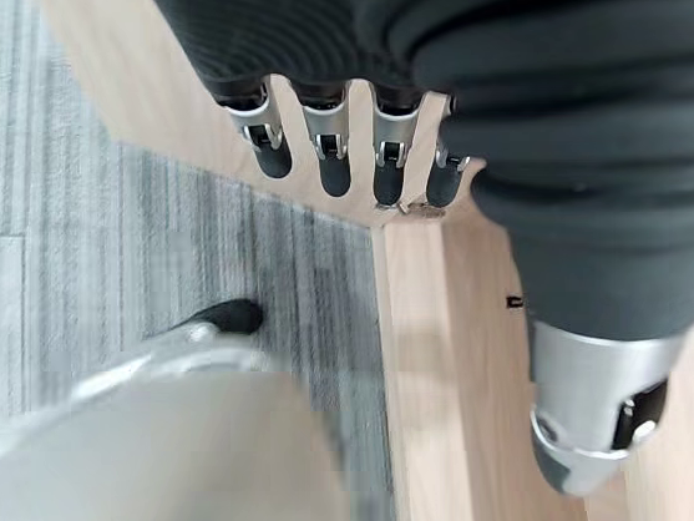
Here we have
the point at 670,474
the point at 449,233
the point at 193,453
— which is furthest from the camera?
the point at 449,233

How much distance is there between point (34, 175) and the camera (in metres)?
0.571

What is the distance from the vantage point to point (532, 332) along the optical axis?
74mm

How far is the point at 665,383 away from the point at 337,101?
0.400ft

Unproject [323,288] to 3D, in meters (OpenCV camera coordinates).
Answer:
(-0.040, 0.048, 0.661)

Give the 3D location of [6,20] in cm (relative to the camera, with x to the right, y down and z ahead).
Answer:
(-49.1, -34.5, 60.1)

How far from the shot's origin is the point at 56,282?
55.2 centimetres

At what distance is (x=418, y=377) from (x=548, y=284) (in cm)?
57.8

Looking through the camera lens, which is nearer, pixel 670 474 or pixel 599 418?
pixel 599 418

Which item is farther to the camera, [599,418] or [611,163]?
[599,418]

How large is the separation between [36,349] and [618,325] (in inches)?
26.23

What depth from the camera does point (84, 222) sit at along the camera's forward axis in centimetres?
57.6

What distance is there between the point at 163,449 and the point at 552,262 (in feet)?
0.499

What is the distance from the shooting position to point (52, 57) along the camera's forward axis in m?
0.610

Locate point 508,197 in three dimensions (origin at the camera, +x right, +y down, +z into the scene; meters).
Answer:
(0.025, -0.010, 0.061)

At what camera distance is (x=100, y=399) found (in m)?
0.170

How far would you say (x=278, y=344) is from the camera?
62.0cm

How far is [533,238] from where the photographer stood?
61 millimetres

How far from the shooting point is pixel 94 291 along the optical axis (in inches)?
22.13

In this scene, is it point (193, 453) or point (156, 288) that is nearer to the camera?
point (193, 453)

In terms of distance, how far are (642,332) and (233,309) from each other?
1.867 feet

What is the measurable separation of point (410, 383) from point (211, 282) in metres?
0.350

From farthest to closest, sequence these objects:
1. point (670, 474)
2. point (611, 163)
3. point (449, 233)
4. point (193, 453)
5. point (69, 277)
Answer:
point (449, 233)
point (69, 277)
point (670, 474)
point (193, 453)
point (611, 163)
